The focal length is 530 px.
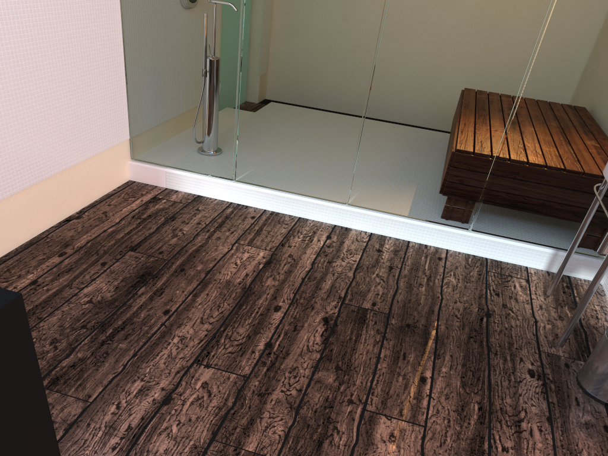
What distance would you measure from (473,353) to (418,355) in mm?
239

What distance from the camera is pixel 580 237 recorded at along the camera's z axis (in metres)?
2.32

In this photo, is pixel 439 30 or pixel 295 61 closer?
pixel 439 30

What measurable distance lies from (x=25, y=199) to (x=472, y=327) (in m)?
2.11

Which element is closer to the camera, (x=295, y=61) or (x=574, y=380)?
(x=574, y=380)

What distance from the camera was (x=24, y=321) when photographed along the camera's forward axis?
934 millimetres

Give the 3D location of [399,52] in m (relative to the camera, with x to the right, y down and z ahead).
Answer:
(0.45, -0.93, 2.48)

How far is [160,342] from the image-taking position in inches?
78.9

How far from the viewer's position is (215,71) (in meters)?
2.78

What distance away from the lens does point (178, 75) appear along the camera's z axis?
9.33 ft

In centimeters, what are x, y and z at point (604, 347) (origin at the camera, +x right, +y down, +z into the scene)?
(109, 36, 192)

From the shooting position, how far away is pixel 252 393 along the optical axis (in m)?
1.84

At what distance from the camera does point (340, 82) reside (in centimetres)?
262

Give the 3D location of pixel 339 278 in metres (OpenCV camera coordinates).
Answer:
(0.17, 0.14, 2.53)

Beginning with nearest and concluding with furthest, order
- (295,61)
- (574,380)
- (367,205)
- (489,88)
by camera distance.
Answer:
1. (574,380)
2. (489,88)
3. (295,61)
4. (367,205)

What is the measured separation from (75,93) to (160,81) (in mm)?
487

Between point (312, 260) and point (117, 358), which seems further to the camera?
point (312, 260)

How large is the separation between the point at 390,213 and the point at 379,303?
704 mm

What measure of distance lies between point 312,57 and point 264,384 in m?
1.61

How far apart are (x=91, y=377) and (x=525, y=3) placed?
7.51ft

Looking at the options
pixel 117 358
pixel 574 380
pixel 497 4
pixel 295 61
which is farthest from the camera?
pixel 295 61

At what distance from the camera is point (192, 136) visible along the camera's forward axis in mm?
3004

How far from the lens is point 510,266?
110 inches
